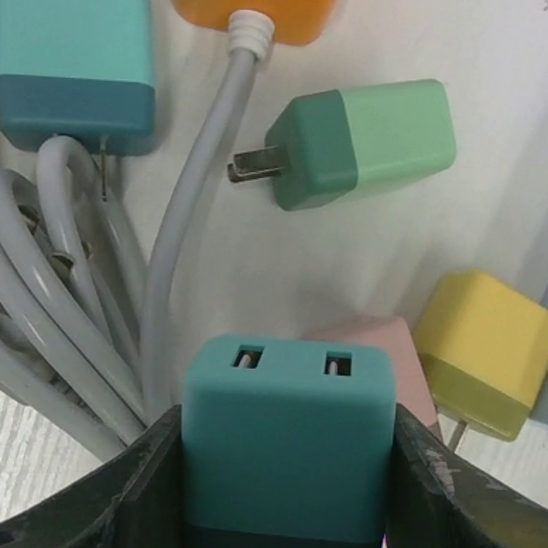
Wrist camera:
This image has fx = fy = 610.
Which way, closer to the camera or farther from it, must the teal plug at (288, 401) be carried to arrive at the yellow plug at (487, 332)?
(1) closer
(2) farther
2
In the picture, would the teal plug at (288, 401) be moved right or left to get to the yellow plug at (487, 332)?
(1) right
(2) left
1
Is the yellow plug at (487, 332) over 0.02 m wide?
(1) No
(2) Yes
2
